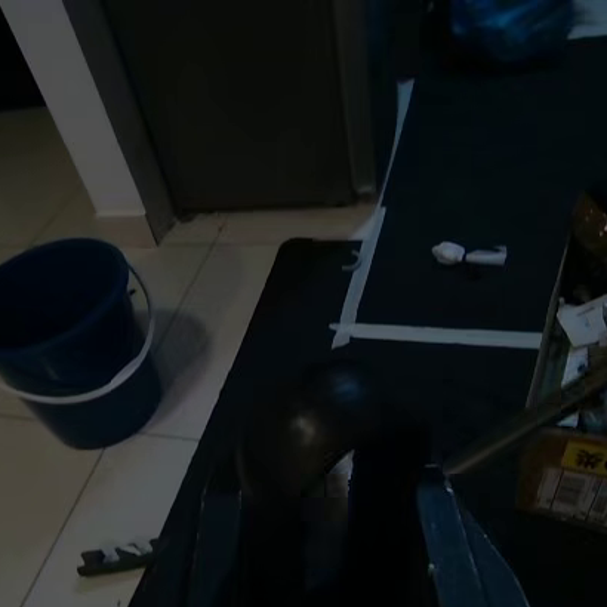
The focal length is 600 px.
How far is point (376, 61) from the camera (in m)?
1.097
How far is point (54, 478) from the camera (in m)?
0.909
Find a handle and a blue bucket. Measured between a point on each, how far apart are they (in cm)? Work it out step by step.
Handle: at (132, 366), depth ≈ 85.3 cm
Blue bucket: at (48, 319), depth ≈ 97.1 cm
Difference across the image ≈ 17.9 cm
Depth difference = 97.1 - 85.3 = 11.8 cm
Straight-line distance = √(difference across the image² + depth difference²) = √(17.9² + 11.8²) = 21.4 cm
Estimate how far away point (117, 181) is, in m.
1.197
